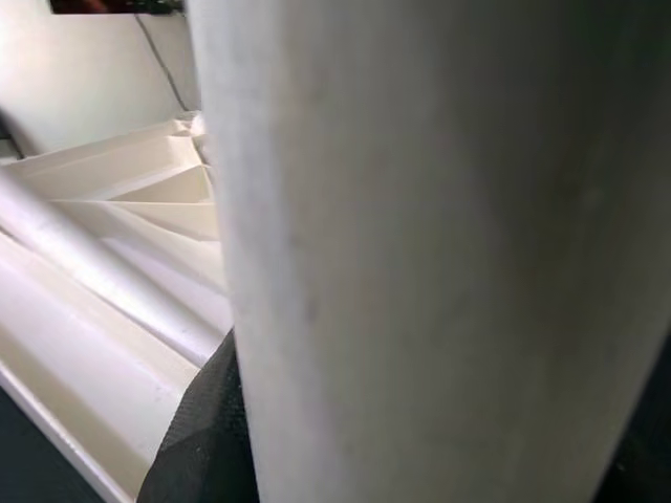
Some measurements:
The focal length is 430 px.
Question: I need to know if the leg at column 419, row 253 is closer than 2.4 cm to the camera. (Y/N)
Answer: N

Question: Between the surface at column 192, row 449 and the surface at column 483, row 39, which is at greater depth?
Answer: The surface at column 192, row 449, I'd say.

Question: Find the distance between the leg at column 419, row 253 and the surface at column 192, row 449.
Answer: That's roughly 4.4 cm.

